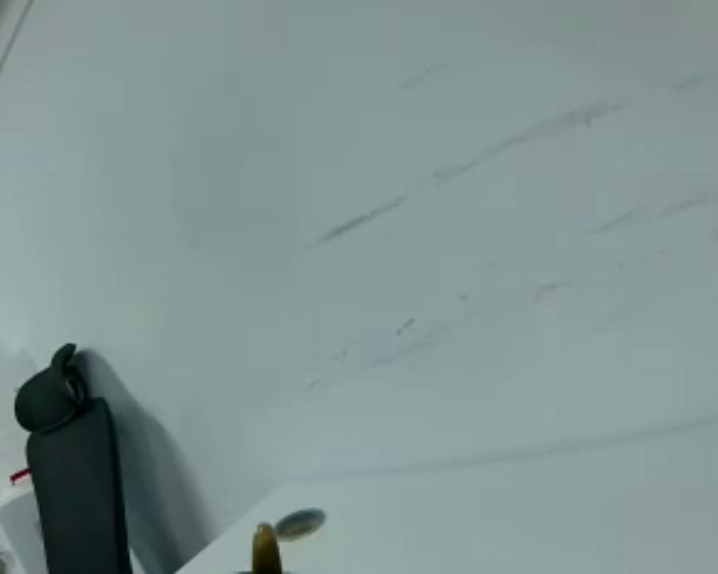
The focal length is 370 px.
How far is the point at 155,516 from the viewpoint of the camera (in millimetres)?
682

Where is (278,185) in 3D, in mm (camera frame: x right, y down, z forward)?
(-101, -135, 487)

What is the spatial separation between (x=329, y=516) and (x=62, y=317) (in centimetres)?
86.2

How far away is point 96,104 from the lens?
0.642m

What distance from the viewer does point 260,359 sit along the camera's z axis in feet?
1.689

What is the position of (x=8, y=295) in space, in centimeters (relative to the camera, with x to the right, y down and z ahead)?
(-118.0, -5.4, 94.9)

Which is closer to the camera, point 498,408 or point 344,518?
point 344,518

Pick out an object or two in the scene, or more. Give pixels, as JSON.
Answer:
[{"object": "spoon", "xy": [265, 572]}]

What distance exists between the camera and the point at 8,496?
26.38 inches

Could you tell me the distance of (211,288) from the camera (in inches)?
21.43

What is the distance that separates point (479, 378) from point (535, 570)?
21.5cm

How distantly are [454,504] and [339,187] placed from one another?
14.52 inches

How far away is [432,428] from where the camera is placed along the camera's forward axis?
0.418 metres

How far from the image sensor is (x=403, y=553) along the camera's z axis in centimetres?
26.4

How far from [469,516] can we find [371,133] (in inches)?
16.11

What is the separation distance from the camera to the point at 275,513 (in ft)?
1.324

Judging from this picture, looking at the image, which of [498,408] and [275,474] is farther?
[275,474]

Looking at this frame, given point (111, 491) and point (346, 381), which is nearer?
point (346, 381)
